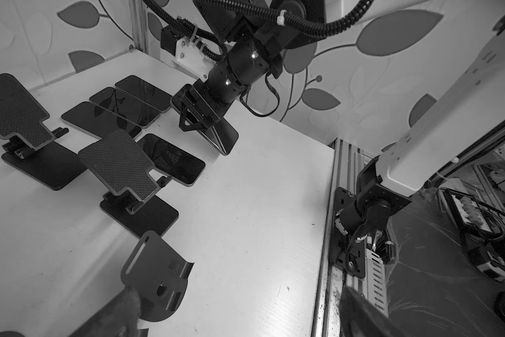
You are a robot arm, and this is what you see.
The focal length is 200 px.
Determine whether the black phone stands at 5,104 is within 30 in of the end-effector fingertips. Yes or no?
Yes.

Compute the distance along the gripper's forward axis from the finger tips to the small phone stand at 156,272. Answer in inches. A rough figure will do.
4

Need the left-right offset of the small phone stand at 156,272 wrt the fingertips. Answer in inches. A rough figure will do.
4 left

